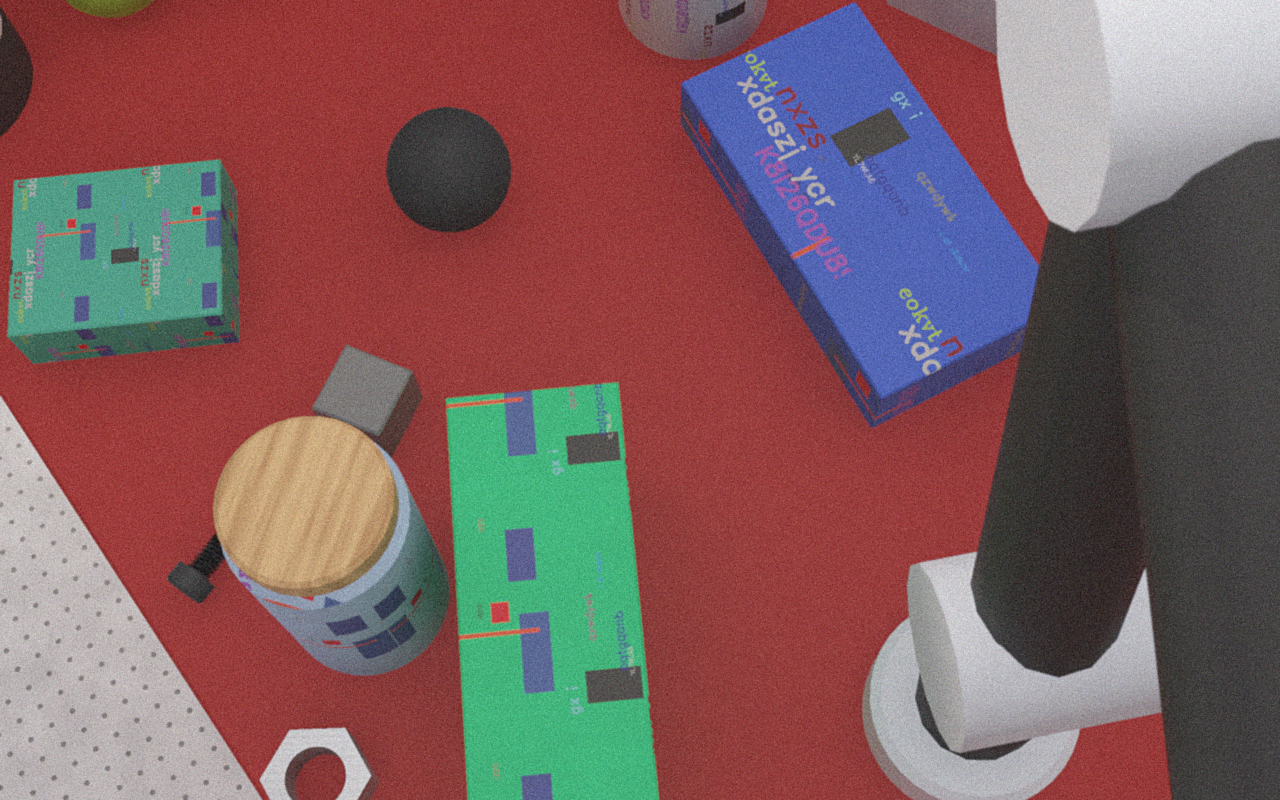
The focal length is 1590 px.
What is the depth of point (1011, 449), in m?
0.428
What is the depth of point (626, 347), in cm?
72.3
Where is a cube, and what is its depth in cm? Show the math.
Position in the image: (370, 397)
Opposite edges: (329, 375), (411, 419)
Size in pixels = sqrt((411 - 329)**2 + (419 - 375)**2) = 93 px
Real size ~ 4.1 cm
Distance from the camera = focal length * real size / size in pixels = 1590 * 4.1 / 93 = 70.1 cm
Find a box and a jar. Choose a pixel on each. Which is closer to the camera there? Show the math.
Box: pixel (863, 211), depth ~ 70.5 cm
Jar: pixel (332, 544), depth ~ 54.7 cm
Comparison: 54.7 < 70.5
Closer: jar
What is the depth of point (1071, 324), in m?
0.369
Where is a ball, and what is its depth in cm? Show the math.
Position in the image: (448, 169)
Opposite edges: (448, 107), (448, 232)
Size in pixels = 232 - 107 = 125 px
Real size ~ 5.5 cm
Distance from the camera = focal length * real size / size in pixels = 1590 * 5.5 / 125 = 70.0 cm
